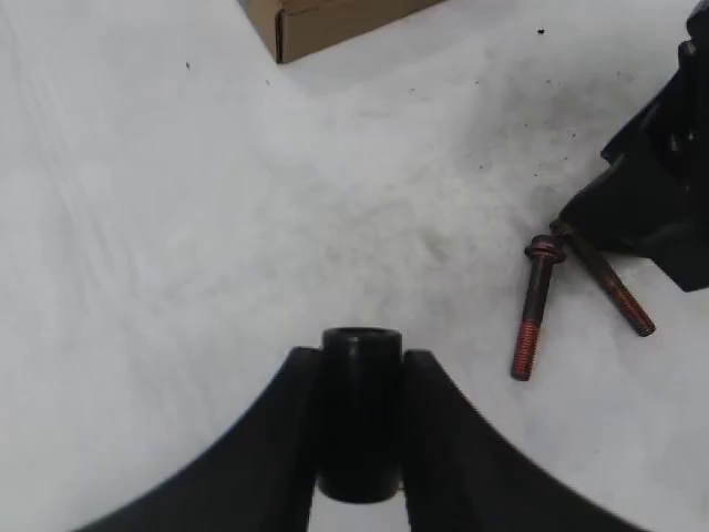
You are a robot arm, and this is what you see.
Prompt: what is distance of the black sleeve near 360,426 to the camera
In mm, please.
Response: 107

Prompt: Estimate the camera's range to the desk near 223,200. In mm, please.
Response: 279

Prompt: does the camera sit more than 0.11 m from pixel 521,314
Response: Yes

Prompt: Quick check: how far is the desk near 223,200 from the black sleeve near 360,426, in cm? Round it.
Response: 19

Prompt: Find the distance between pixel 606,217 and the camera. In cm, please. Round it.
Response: 23

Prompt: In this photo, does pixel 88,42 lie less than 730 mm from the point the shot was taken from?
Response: Yes

